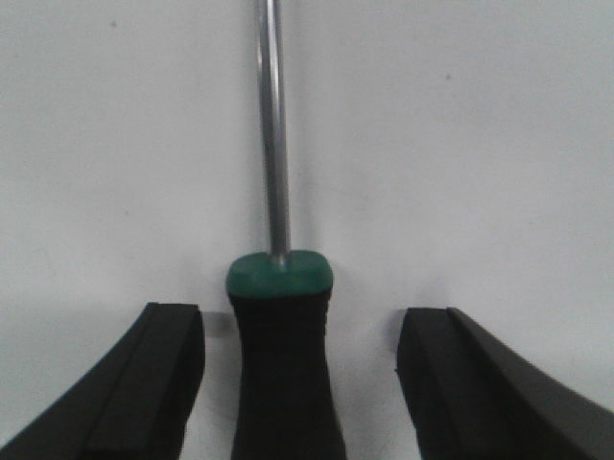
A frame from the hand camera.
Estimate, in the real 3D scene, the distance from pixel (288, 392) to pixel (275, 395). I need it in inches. It comes to 0.1 inches.
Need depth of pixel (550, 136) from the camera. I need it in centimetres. Approximately 11.1 centimetres.
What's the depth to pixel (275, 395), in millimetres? Its depth is about 104 millimetres.
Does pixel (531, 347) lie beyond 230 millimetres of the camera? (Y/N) N.
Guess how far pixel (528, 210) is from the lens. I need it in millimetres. I'd estimate 115 millimetres.
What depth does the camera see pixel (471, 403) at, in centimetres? That's 8.4 centimetres.
